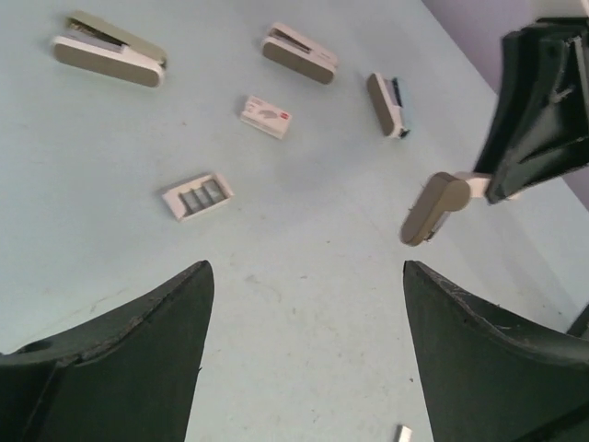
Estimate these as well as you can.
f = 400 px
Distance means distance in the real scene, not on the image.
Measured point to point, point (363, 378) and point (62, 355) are 36.2 cm apart.
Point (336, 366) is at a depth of 38.2 cm.
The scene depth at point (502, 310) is 9.3 cm.
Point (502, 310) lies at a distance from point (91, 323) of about 9.7 cm.
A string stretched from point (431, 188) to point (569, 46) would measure 12.8 cm.
